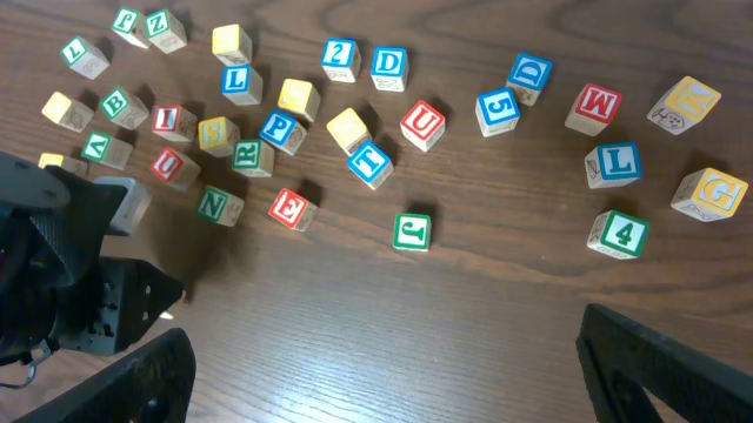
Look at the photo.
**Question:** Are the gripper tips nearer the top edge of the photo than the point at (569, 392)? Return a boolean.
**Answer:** True

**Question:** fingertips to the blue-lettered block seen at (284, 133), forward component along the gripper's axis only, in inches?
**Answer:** ~11.6 in

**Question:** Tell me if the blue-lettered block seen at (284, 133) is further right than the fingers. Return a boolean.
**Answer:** False

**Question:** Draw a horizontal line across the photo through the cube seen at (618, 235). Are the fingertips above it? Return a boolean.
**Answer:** False

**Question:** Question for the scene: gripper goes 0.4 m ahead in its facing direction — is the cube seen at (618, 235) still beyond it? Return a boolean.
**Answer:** False

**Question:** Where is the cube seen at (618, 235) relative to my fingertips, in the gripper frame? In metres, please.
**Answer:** Right: 0.192 m, down: 0.072 m and forward: 0.193 m

